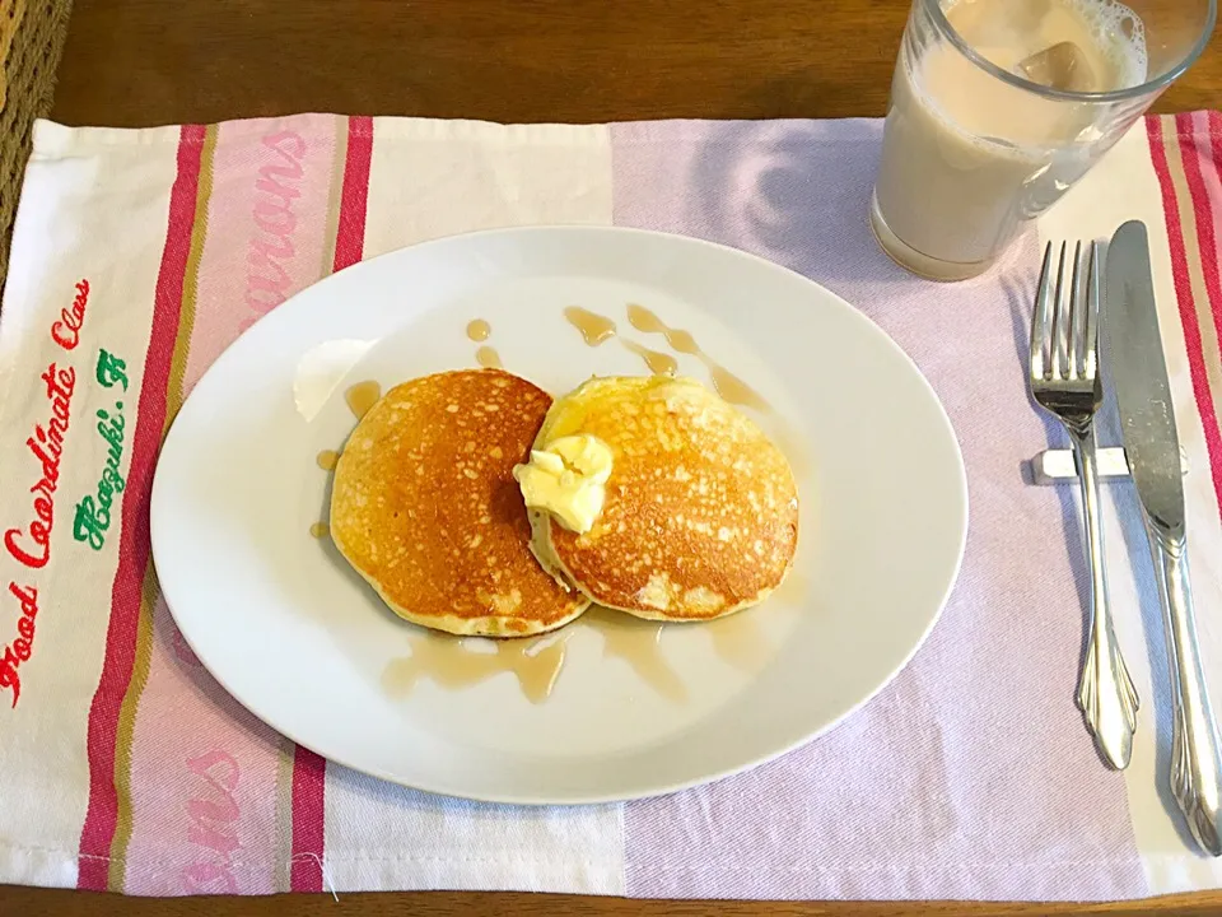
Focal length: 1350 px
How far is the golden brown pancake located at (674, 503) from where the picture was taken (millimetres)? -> ~486 millimetres.
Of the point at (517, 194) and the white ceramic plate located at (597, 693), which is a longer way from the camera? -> The point at (517, 194).
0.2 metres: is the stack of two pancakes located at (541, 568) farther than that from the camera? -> Yep.
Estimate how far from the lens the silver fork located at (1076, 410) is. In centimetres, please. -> ~54.3 centimetres.
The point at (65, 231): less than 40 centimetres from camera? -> Nope.
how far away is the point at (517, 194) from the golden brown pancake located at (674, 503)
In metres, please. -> ~0.186 metres.
